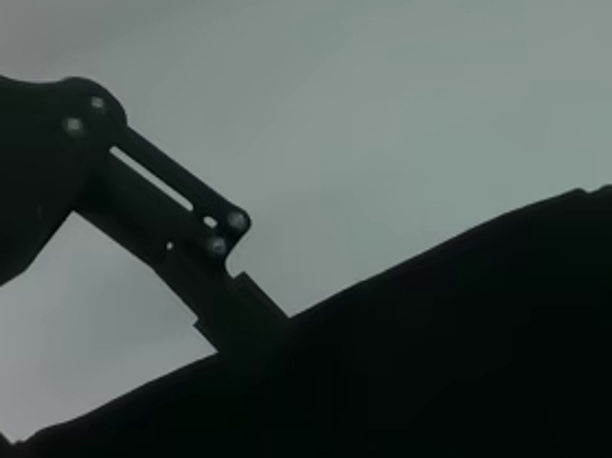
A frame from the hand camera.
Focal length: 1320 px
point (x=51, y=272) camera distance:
48.2 cm
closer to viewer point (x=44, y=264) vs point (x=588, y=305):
point (x=588, y=305)
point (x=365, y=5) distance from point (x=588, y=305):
23.6 cm
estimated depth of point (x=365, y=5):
59.9 cm
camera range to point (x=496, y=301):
41.5 cm
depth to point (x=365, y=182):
49.4 cm
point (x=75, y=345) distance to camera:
45.0 cm
